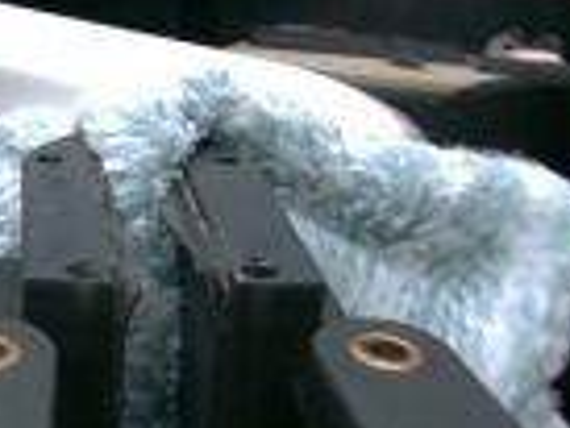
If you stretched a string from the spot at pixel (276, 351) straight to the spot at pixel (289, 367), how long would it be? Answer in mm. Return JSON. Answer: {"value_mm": 2}
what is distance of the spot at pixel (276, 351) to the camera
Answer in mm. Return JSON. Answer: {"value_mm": 81}
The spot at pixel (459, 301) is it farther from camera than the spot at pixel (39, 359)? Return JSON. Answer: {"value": true}
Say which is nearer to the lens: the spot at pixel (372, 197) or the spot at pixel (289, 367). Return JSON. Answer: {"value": "spot at pixel (289, 367)"}
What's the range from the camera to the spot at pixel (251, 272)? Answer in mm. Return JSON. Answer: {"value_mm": 81}
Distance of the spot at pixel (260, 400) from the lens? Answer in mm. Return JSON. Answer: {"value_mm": 82}
